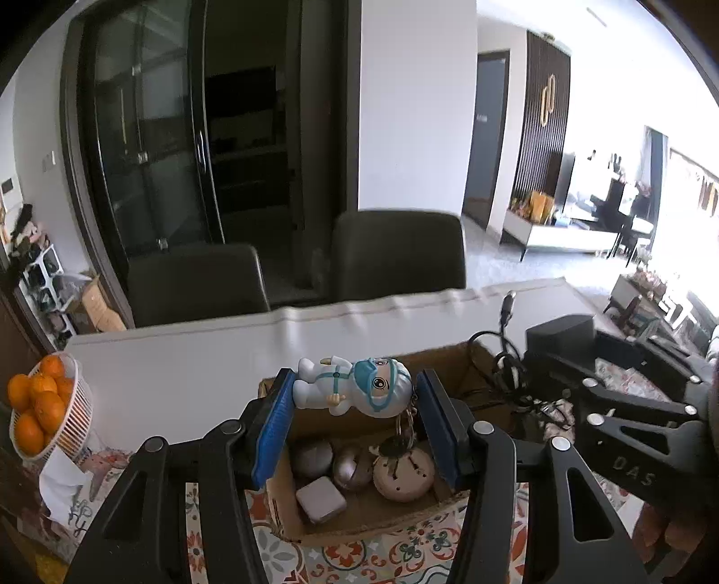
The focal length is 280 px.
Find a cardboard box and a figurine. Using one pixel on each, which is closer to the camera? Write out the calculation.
Cardboard box: pixel (368, 515), depth ≈ 25.4 cm
Figurine: pixel (378, 386), depth ≈ 10.6 cm
Comparison: 10.6 < 25.4
Answer: figurine
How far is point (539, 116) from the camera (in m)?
1.704
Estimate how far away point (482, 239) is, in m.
2.662
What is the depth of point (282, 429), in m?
0.092
